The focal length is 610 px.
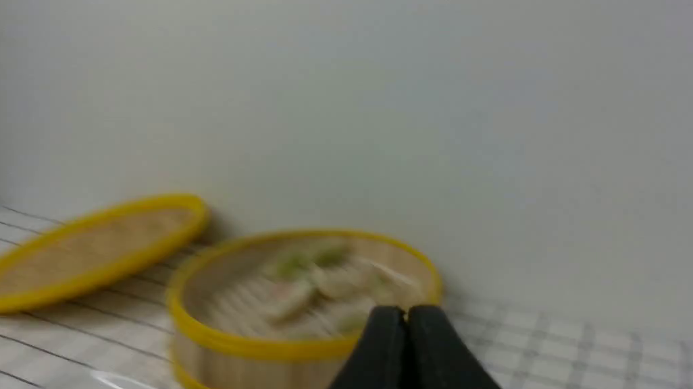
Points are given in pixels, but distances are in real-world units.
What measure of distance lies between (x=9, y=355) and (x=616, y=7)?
0.647m

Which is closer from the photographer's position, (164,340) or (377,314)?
(377,314)

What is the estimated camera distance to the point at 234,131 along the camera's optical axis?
2.515 feet

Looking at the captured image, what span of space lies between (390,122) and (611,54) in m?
0.233

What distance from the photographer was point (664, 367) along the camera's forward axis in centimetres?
57.1

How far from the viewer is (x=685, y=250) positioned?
57.4cm

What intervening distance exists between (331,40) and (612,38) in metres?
0.284

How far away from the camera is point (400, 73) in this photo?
0.639 m

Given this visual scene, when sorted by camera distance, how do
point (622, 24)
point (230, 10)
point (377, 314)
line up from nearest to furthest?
1. point (377, 314)
2. point (622, 24)
3. point (230, 10)

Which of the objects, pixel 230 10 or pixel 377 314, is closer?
pixel 377 314

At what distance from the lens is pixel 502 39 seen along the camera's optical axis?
1.900ft

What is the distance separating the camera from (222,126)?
771mm

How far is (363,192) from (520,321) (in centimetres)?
22.7

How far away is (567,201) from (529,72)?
0.137m

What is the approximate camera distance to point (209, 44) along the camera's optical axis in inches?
28.93

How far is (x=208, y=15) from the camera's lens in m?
0.721

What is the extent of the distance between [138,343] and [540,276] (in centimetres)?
41.9

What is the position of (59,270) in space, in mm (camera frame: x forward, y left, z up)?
(770, 345, -92)

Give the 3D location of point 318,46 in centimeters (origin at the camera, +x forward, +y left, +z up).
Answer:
(67.1, 3.0, 16.2)

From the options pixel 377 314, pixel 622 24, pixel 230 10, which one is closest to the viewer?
pixel 377 314

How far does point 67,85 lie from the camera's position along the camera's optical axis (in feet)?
2.835

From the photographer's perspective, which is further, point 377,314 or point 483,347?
point 483,347

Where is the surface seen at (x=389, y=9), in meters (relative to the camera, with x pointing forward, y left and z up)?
(0.618, -0.043, 0.188)
